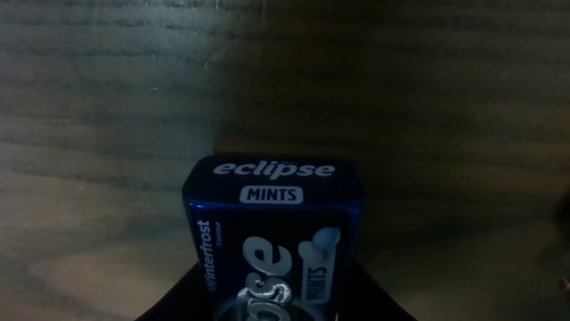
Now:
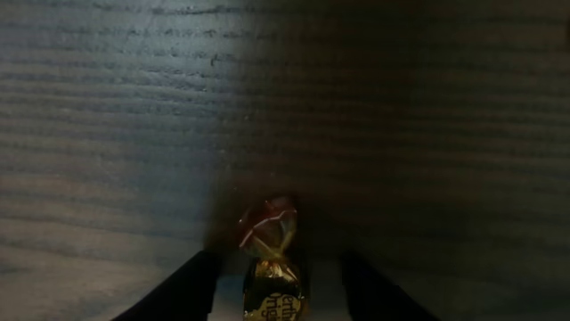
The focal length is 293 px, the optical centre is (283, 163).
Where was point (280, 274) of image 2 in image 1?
moved
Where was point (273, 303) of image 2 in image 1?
moved
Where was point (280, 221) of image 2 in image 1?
moved
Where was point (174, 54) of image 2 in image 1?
out of view
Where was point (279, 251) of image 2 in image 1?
moved
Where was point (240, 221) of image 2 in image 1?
moved
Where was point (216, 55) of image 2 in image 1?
out of view
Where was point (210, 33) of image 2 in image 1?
out of view
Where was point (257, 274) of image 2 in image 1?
on the gripper
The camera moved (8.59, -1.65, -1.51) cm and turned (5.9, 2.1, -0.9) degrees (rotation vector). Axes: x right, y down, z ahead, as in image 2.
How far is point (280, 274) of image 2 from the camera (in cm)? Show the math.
Same point in image 1: it moved, so can't triangulate
Depth ≈ 7.8 cm
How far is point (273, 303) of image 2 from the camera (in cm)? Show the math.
Same point in image 1: it moved, so can't triangulate
Depth ≈ 7.8 cm
